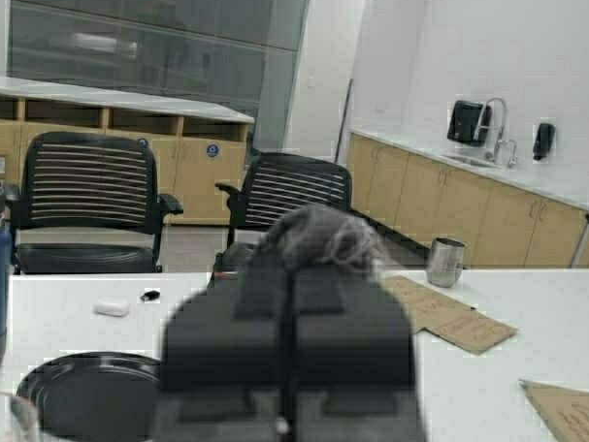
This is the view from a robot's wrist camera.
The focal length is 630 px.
Along the viewing direction, how far away is pixel <446, 365>? I need it in feet. Just the number. 3.4
Estimate how far from the lens pixel <462, 292> is. I need it in feet. Just the number. 4.6
how far is pixel <44, 254> from pixel <490, 250> in real life
I need it in feet. Just the number. 8.7
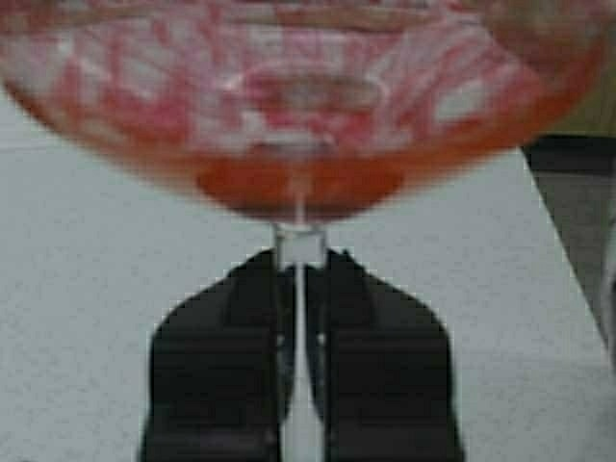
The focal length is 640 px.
Along the viewing direction, how far away is pixel <9, 208>? I need it in feet. Just the number. 1.5
Estimate how far from the lens pixel <133, 358> is. I need it in feet. Just the number. 1.0
how far is pixel <133, 358> from pixel <75, 203> in real life
I need it in feet. Just the number. 0.7
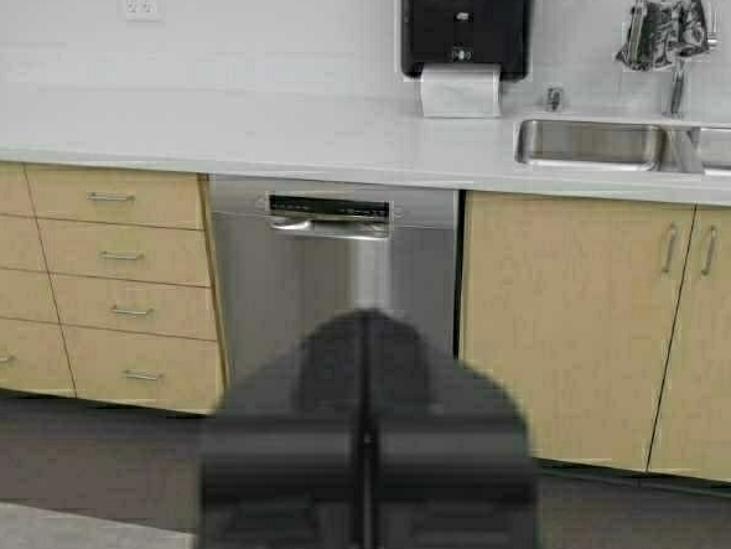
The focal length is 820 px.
Along the viewing direction, how far away is pixel <42, 160>? I need it in feet. Just the number. 6.3
Estimate how far from the lens pixel <716, 543> is. I need it in feet. Just the number. 5.9
how far is pixel <73, 373> from pixel <177, 248> in real life
I need it in feet. Just the number. 1.8
